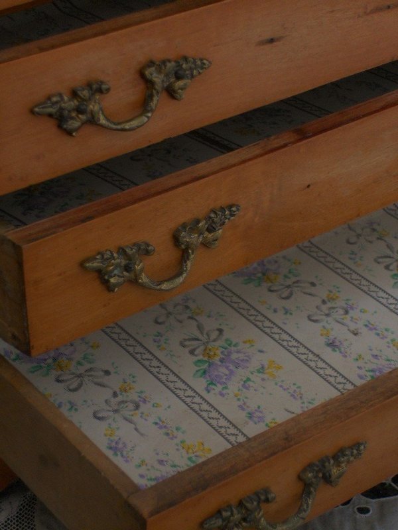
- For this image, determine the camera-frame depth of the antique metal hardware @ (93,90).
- 104.4 cm
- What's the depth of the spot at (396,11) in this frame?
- 121.5 cm
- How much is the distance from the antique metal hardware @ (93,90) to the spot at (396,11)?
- 28.5 cm
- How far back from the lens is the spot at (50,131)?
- 104.4 cm
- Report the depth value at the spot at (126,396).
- 115.5 cm
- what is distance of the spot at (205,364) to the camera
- 119.0 cm
